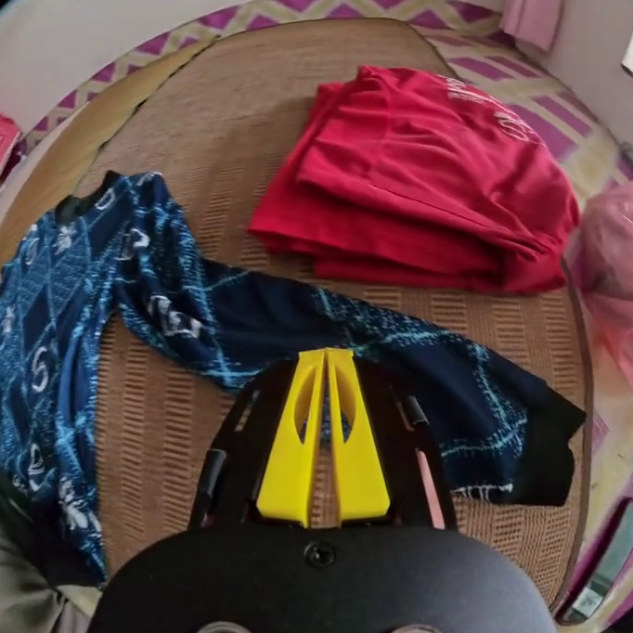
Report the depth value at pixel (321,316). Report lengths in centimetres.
Approx. 25 cm.
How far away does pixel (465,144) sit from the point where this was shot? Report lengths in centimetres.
Approx. 25 cm.
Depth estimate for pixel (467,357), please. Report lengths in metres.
Approx. 0.21 m.
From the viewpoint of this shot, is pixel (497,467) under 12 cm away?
No.
